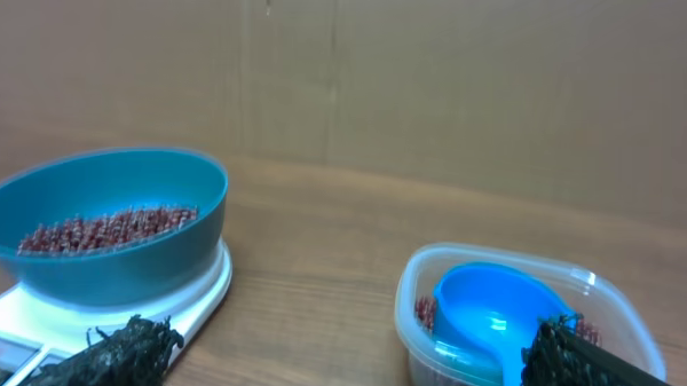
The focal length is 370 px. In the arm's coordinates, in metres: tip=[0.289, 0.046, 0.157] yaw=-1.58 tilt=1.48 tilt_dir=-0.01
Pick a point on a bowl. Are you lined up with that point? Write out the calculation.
Bowl: pixel (93, 183)
Where the gripper would land if it went straight down: below the image
Error right in the image ≈ -0.233 m
Error up in the image ≈ 0.233 m
Image right, in the arm's axes = (cos(yaw), sin(yaw)) = (cos(-1.58), sin(-1.58)) = (-0.009, -1.000)
Image up, in the arm's axes = (-sin(yaw), cos(yaw)) = (1.000, -0.009)
Move = error right · image right + error up · image up = -0.233 · (-0.009, -1.000) + 0.233 · (1.000, -0.009) = (0.235, 0.231) m
New position = tip + move = (0.289, 0.046) + (0.235, 0.231) = (0.524, 0.277) m
Length of the move = √(0.235² + 0.231²) = 0.330 m
Lined up (within 0.02 m)? 0.330 ≥ 0.02, so no
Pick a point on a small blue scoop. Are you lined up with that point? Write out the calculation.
Small blue scoop: pixel (495, 301)
Where the gripper would land if it went straight down: below the image
Error right in the image ≈ 0.118 m
Error up in the image ≈ 0.145 m
Image right, in the arm's axes = (cos(yaw), sin(yaw)) = (cos(-1.58), sin(-1.58)) = (-0.009, -1.000)
Image up, in the arm's axes = (-sin(yaw), cos(yaw)) = (1.000, -0.009)
Move = error right · image right + error up · image up = 0.118 · (-0.009, -1.000) + 0.145 · (1.000, -0.009) = (0.144, -0.119) m
New position = tip + move = (0.289, 0.046) + (0.144, -0.119) = (0.433, -0.073) m
Length of the move = √(0.144² + (-0.119)²) = 0.187 m
Lined up (within 0.02 m)? 0.187 ≥ 0.02, so no
